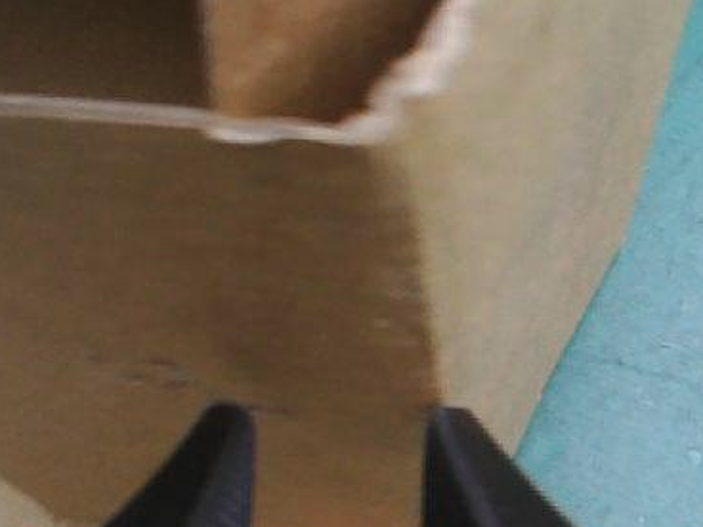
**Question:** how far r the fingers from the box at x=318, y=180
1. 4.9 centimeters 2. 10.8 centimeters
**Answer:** 1.

